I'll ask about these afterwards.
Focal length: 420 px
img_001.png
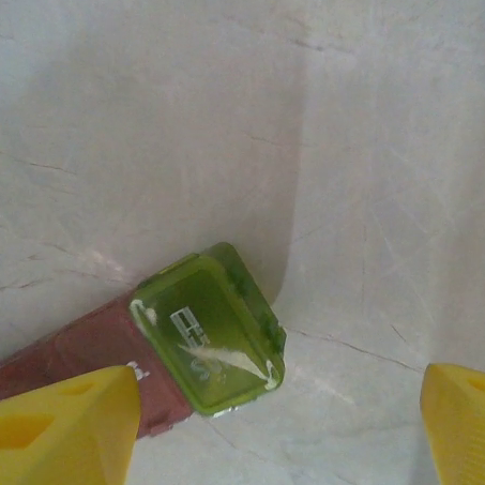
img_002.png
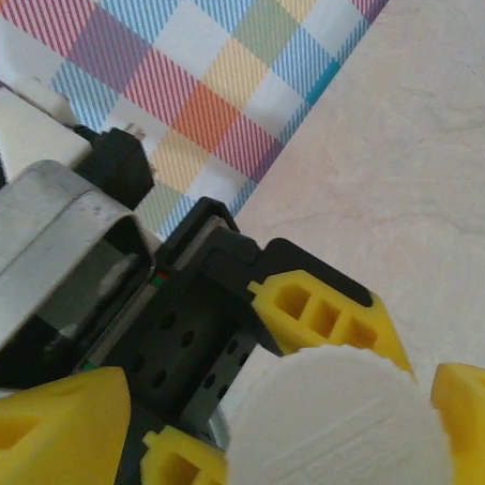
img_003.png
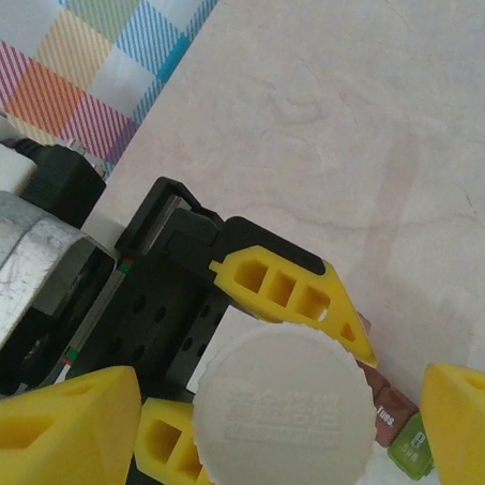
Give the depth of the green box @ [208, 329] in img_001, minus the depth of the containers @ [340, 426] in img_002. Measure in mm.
33 millimetres.
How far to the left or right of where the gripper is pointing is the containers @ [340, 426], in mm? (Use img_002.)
11 millimetres right.
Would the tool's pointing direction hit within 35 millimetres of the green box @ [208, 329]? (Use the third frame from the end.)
Yes.
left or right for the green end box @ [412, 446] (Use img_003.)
Right.
